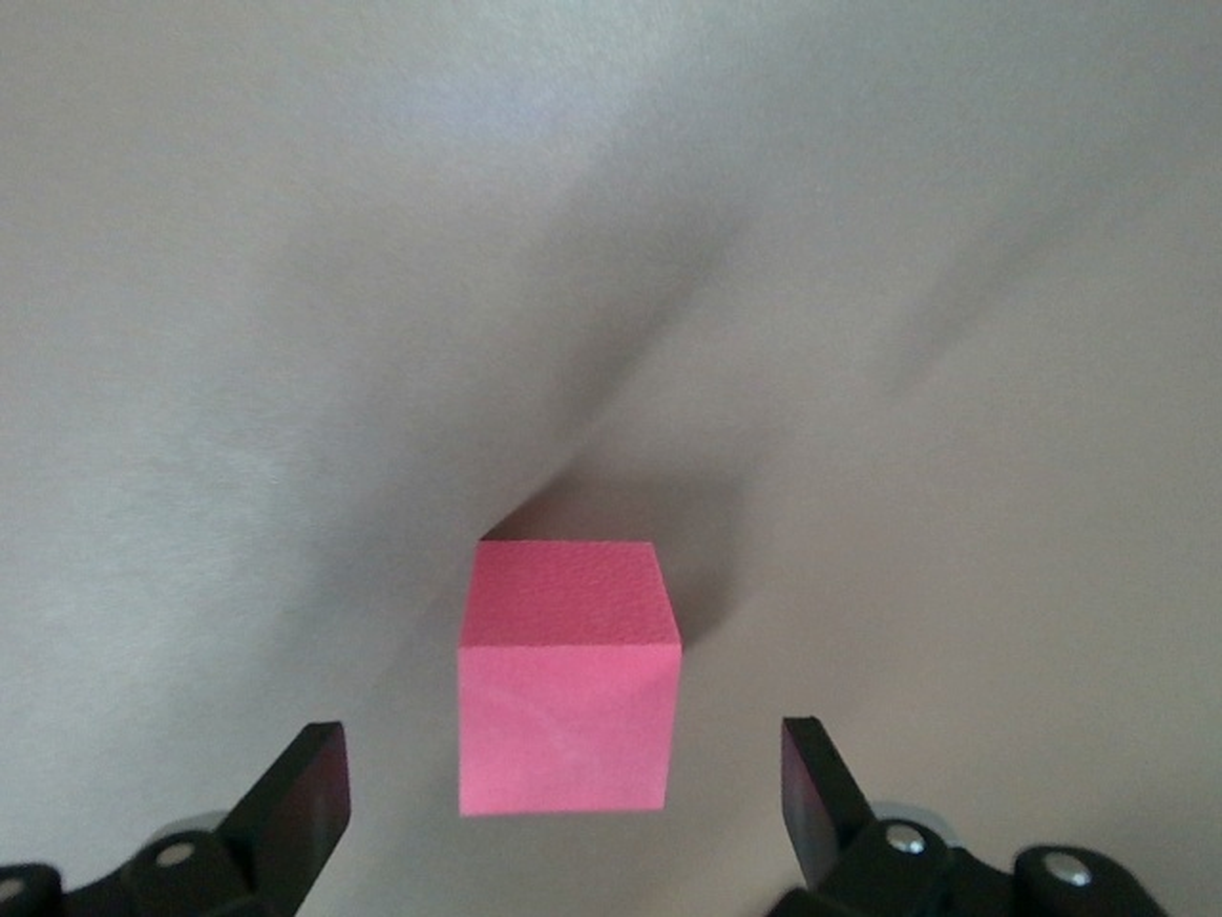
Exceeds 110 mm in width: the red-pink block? nope
